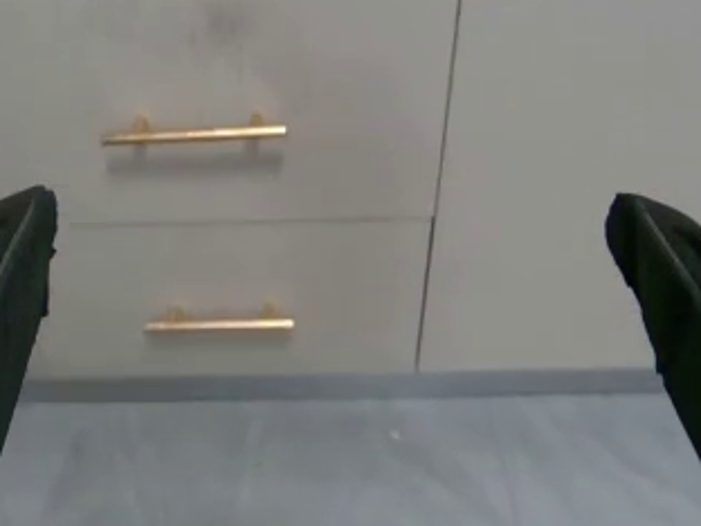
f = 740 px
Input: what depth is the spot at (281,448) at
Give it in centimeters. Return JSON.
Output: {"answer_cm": 85.9}
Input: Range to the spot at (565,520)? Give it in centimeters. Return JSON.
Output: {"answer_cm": 79.7}
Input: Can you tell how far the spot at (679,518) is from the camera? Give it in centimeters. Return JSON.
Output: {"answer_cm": 80.0}
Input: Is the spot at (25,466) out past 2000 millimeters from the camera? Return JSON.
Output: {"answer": false}
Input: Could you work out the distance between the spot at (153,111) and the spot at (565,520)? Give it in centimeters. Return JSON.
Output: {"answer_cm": 58.7}
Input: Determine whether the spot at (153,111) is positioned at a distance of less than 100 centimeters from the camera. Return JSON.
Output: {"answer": true}
